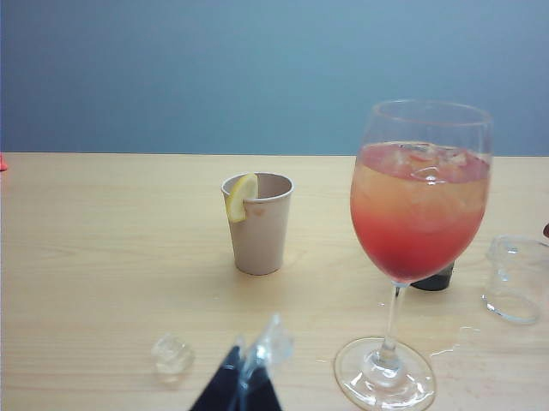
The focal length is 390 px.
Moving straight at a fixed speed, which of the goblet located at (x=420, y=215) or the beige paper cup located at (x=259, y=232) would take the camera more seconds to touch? the beige paper cup
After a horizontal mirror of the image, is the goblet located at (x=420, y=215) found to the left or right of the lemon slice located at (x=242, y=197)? left
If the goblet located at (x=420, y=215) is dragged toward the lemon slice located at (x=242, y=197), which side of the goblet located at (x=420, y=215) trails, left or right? right
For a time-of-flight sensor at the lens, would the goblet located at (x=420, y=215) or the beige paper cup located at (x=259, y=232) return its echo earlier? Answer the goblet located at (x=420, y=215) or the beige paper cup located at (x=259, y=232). the goblet
